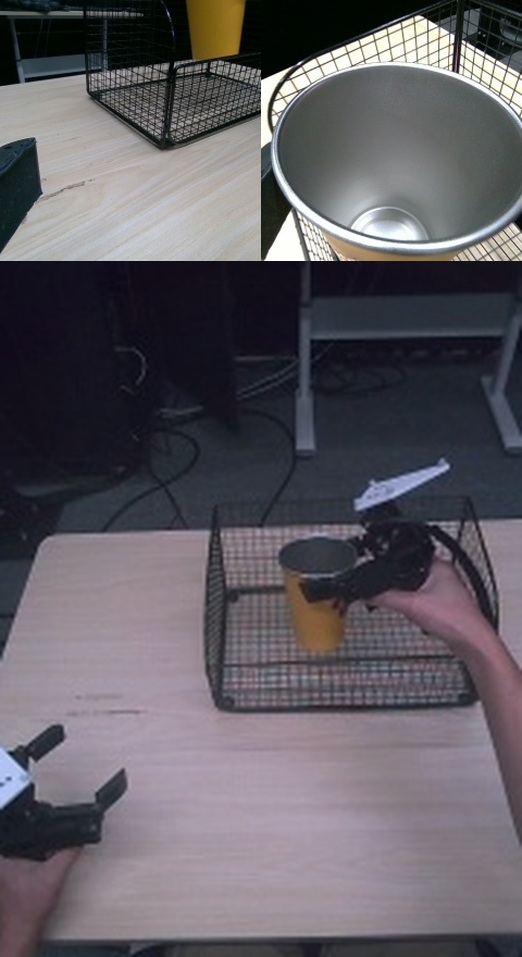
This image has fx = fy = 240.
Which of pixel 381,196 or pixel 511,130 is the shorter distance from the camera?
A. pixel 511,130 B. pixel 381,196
A
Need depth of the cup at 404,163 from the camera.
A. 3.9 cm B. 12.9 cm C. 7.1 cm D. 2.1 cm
B
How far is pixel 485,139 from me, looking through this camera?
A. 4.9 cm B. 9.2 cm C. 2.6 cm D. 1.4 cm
B
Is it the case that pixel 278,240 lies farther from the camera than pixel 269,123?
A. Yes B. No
A
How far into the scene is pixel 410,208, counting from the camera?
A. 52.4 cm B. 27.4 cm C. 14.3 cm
C
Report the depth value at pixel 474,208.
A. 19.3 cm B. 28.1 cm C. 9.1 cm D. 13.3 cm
C
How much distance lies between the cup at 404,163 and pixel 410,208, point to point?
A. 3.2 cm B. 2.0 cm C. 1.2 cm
A
